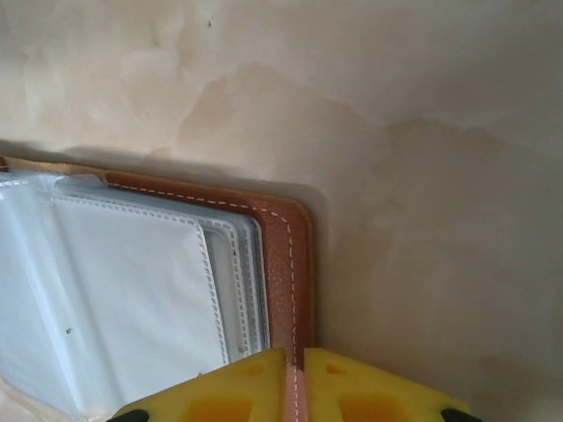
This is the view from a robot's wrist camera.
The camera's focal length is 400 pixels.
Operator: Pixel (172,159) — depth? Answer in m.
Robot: 0.10
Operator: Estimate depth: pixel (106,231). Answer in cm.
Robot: 10
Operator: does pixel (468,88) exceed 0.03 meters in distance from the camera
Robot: yes
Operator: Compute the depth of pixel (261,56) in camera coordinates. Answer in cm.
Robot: 7
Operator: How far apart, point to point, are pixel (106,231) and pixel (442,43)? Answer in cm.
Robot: 9
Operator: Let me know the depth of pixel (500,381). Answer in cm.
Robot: 8
